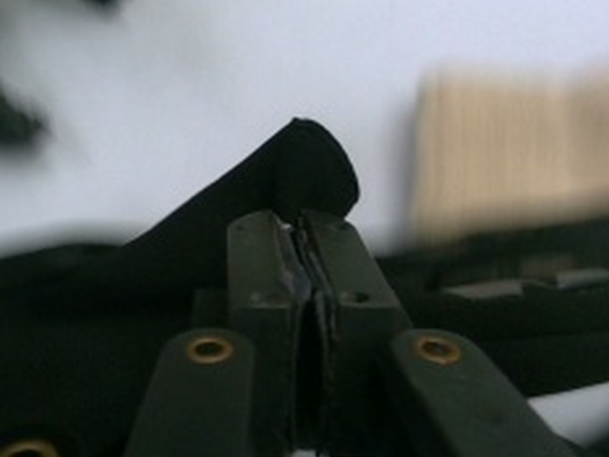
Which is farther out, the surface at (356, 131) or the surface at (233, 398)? The surface at (356, 131).
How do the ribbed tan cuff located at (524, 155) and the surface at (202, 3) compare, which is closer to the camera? The ribbed tan cuff located at (524, 155).
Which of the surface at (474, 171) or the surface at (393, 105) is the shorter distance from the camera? The surface at (474, 171).
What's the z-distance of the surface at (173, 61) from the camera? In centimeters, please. 23.8 cm.
